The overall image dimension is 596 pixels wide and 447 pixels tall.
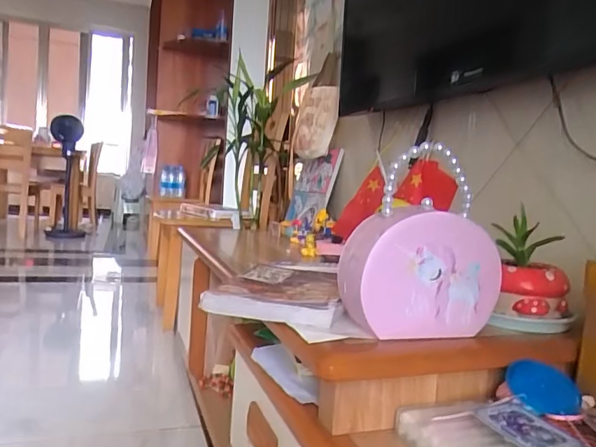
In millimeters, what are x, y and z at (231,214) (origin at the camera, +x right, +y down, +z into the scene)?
(-269, -35, 2006)

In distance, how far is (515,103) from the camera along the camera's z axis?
2.958ft

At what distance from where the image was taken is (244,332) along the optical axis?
2.870 ft

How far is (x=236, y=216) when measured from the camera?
6.556 feet

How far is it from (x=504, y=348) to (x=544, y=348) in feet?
0.195

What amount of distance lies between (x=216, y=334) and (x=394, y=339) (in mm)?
817

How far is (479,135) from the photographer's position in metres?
0.994

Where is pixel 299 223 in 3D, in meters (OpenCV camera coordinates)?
(0.003, -0.001, 1.502)

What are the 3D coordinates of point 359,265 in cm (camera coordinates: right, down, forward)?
(7.0, 4.7, 56.5)

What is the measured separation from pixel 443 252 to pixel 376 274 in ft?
0.280

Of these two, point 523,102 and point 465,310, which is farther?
point 523,102

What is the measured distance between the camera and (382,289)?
0.559m

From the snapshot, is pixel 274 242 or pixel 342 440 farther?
pixel 274 242

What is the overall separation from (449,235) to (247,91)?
1.376 m

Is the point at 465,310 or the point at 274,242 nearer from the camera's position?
the point at 465,310

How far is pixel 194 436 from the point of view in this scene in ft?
3.763

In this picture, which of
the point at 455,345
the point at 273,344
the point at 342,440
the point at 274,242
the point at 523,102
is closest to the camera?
the point at 342,440

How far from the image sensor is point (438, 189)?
1151mm

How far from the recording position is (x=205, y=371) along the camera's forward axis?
1305mm

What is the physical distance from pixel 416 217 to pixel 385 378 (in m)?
0.181

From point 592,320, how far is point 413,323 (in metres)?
0.218

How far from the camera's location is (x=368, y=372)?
0.516m

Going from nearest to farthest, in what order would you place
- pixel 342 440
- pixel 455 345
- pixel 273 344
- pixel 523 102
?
pixel 342 440, pixel 455 345, pixel 273 344, pixel 523 102
